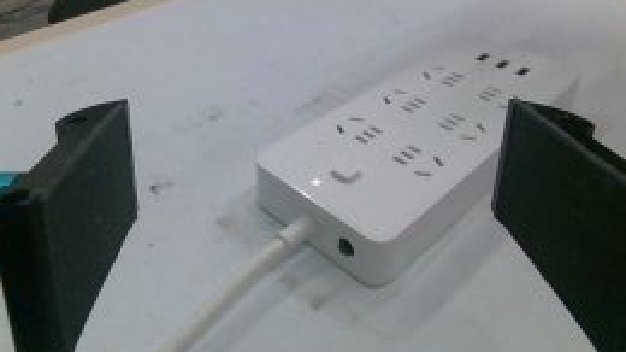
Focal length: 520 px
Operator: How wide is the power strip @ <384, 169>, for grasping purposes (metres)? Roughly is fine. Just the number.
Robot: 0.09
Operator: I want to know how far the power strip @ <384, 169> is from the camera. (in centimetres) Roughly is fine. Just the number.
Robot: 26
